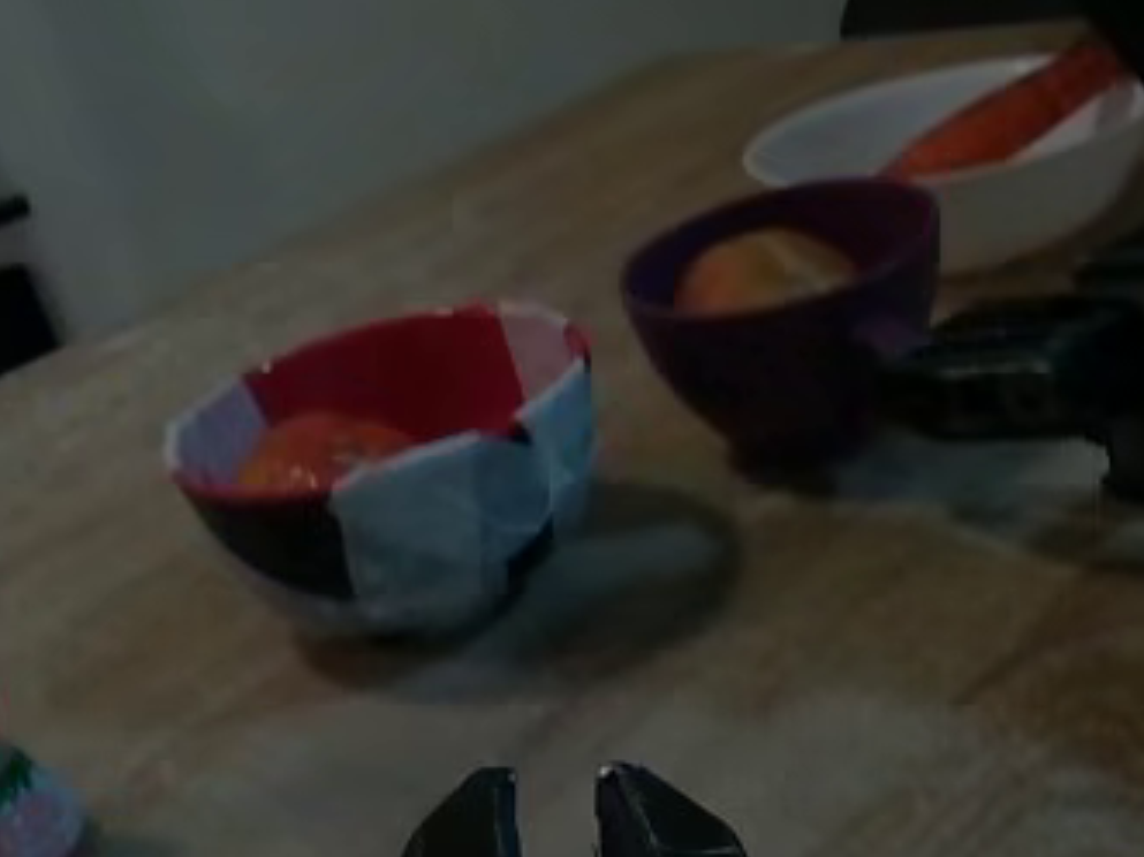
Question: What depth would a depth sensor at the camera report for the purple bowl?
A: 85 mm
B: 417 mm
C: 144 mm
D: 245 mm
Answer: B: 417 mm

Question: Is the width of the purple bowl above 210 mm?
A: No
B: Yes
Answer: A: No

